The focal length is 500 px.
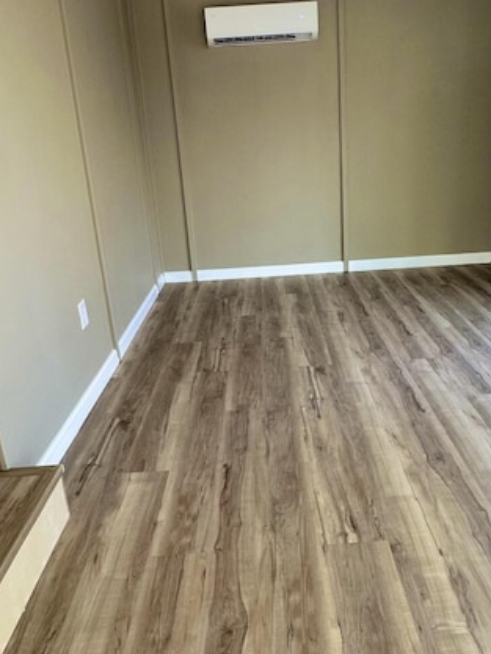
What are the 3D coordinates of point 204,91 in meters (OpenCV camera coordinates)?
(-0.31, -1.92, 3.93)

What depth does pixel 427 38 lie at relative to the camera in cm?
380

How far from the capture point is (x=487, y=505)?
1751 millimetres

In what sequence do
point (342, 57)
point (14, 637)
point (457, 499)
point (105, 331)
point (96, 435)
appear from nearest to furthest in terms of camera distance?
point (14, 637) < point (457, 499) < point (96, 435) < point (105, 331) < point (342, 57)

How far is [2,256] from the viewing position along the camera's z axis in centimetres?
179

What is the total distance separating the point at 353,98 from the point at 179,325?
2.35 metres

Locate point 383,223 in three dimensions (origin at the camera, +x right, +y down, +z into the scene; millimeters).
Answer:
(1248, -949, 4333)

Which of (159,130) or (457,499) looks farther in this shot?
(159,130)

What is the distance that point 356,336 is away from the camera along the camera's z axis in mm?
3153

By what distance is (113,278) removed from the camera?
3040 millimetres

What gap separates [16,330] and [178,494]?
2.78ft

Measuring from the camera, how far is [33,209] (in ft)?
6.72

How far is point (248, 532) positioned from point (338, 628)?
1.42 ft

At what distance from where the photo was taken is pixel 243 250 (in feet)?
14.4

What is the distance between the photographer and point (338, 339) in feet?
10.3

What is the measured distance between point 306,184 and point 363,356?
6.34 ft

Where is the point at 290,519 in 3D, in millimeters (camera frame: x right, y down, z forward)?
(166, 650, 1771)

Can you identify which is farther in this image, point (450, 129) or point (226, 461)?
point (450, 129)

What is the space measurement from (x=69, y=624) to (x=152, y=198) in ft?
10.8

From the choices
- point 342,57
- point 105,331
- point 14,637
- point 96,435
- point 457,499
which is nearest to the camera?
point 14,637

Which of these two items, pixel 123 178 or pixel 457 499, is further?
pixel 123 178

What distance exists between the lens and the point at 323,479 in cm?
195

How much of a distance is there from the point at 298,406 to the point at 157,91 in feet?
9.41
